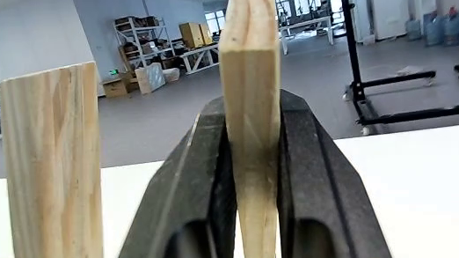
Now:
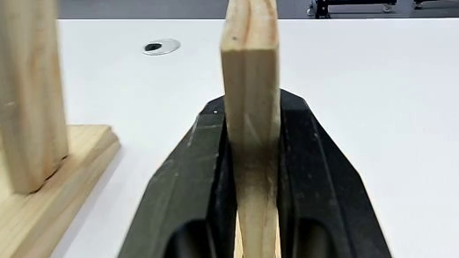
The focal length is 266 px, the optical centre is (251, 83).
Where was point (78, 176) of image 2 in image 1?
out of view
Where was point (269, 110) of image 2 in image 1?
on the gripper
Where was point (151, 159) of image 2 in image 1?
out of view
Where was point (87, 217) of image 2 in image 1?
out of view
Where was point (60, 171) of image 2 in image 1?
out of view
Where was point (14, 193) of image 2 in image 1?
out of view
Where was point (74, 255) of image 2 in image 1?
out of view
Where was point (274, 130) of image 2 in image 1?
on the gripper
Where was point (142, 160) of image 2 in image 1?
out of view
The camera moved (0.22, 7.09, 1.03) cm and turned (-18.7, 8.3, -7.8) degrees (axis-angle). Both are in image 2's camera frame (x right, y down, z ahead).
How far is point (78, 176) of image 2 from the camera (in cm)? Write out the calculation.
Match in image 1: out of view, so can't triangulate
Depth ~ 18.4 cm
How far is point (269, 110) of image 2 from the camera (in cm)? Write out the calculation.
Match in image 1: it moves with the camera, so can't triangulate
Depth ~ 6.2 cm
